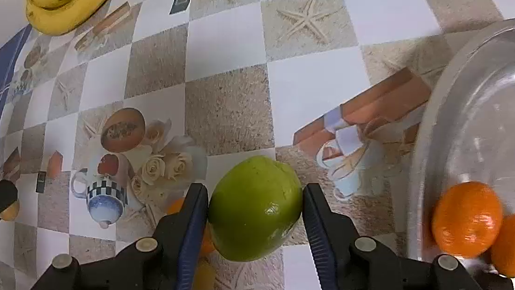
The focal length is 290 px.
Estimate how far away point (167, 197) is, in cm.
19.3
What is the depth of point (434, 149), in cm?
12.5
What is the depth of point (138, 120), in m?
0.226
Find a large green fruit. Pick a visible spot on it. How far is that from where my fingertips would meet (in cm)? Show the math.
Where the fingertips would meet: pixel (254, 196), depth ~ 12.9 cm
Large green fruit: pixel (257, 200), depth ~ 10.5 cm
Ahead = object depth - fingertip depth = 10.5 - 12.9 = -2.4 cm
Right of the fingertips ~ 0.1 cm
Down from the fingertips ~ -0.5 cm
Distance = sqrt(ahead**2 + right**2 + down**2) = sqrt((-2.4)**2 + 0.1**2 + (-0.5)**2) = 2.5 cm
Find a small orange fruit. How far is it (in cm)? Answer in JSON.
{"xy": [466, 219], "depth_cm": 10.1}
